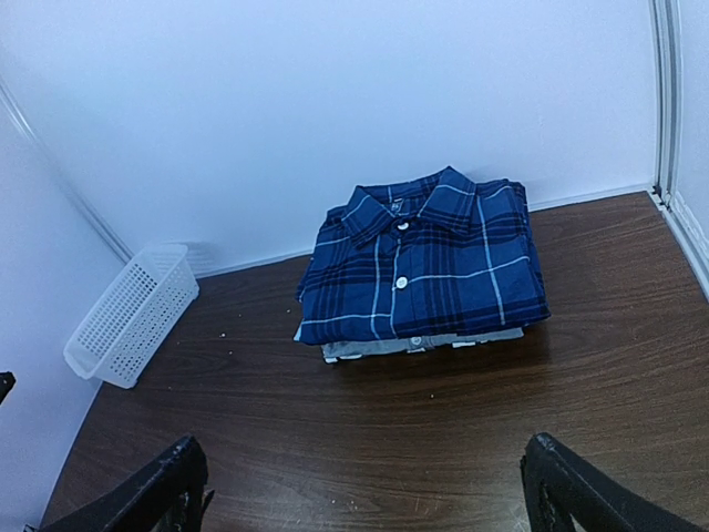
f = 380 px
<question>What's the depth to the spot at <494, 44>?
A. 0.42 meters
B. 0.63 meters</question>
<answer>A</answer>
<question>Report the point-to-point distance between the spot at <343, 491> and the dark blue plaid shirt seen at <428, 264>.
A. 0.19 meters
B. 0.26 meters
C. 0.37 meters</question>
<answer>B</answer>
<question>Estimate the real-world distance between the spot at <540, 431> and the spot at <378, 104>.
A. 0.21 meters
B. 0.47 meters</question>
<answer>B</answer>
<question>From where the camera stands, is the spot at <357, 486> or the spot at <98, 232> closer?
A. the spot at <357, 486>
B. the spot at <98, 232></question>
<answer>A</answer>
